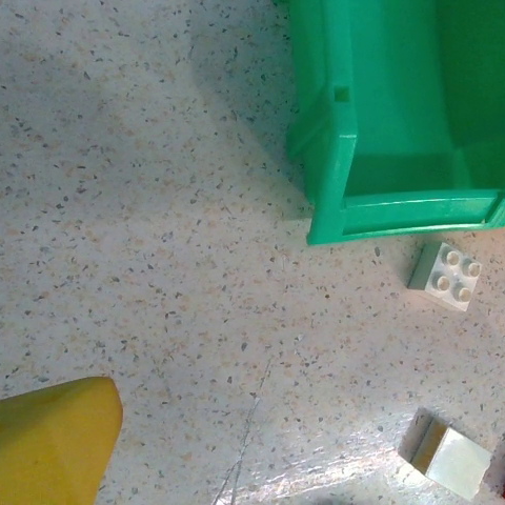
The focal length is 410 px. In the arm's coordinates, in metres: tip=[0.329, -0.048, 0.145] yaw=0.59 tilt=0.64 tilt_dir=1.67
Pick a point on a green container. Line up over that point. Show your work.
Green container: at (431, 125)
Going straight down, the gripper lands at: (239, 336)
Offset right in the picture ≈ 0.119 m
Offset up in the picture ≈ 0.130 m
Picture right, in the arm's axes = (cos(yaw), sin(yaw)) = (cos(0.59), sin(0.59)) = (0.831, 0.556)
Picture up, in the arm's axes = (-sin(yaw), cos(yaw)) = (-0.556, 0.831)
Move = offset right · picture right + offset up · picture up = 0.119 · (0.831, 0.556) + 0.130 · (-0.556, 0.831) = (0.027, 0.174) m
New position = tip + move = (0.329, -0.048) + (0.027, 0.174) = (0.356, 0.126) m
Distance to move = √(0.027² + 0.174²) = 0.176 m
Lined up before moving (within 0.02 m)? 0.176 ≥ 0.02, so no
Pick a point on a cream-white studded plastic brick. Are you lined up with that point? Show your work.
Cream-white studded plastic brick: at (445, 276)
Going straight down, the gripper lands at: (239, 336)
Offset right in the picture ≈ 0.117 m
Offset up in the picture ≈ 0.032 m
Picture right, in the arm's axes = (cos(yaw), sin(yaw)) = (cos(0.59), sin(0.59)) = (0.831, 0.556)
Picture up, in the arm's axes = (-sin(yaw), cos(yaw)) = (-0.556, 0.831)
Move = offset right · picture right + offset up · picture up = 0.117 · (0.831, 0.556) + 0.032 · (-0.556, 0.831) = (0.079, 0.092) m
New position = tip + move = (0.329, -0.048) + (0.079, 0.092) = (0.408, 0.044) m
Distance to move = √(0.079² + 0.092²) = 0.121 m
Lined up (within 0.02 m)? 0.121 ≥ 0.02, so no
